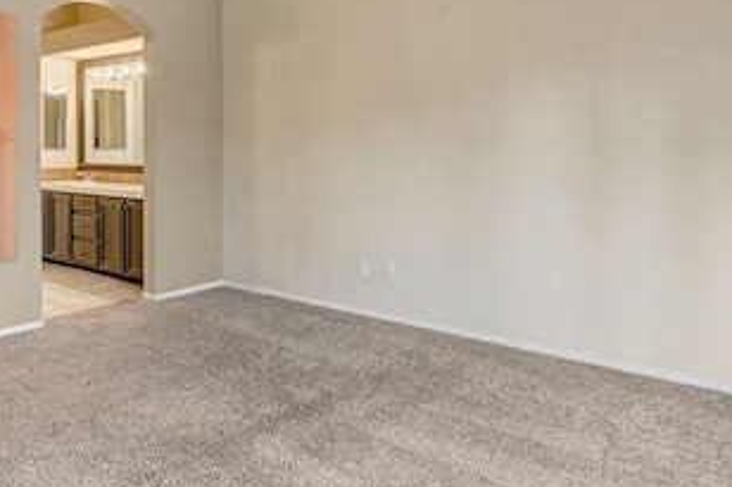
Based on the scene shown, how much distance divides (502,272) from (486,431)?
1453 mm

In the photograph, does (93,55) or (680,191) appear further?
(93,55)

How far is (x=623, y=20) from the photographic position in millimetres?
4010

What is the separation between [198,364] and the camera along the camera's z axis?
13.2ft

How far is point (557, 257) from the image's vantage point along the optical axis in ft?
14.4

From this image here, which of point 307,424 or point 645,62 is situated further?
point 645,62

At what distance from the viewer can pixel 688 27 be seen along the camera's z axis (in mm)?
3854

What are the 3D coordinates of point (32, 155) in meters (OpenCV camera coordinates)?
(-2.13, -0.57, 4.33)

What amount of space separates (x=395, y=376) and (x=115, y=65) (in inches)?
196

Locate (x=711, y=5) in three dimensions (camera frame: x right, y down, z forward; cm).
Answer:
(184, -129, 378)

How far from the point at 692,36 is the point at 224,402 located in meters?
3.12

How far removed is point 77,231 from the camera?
647 cm

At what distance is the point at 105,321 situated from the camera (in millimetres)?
4744

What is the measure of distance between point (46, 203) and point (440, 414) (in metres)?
4.91

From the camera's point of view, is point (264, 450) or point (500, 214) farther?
point (500, 214)

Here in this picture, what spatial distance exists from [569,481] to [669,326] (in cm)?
159

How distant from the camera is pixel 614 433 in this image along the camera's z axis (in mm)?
3378

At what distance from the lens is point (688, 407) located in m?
3.74

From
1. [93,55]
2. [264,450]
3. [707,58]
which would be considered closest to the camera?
[264,450]

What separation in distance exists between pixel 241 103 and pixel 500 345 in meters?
2.65

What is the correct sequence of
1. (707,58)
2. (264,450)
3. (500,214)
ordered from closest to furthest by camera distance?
1. (264,450)
2. (707,58)
3. (500,214)

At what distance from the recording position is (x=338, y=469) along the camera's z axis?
2896 mm

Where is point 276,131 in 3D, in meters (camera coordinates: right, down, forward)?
(-0.69, -0.87, 5.31)
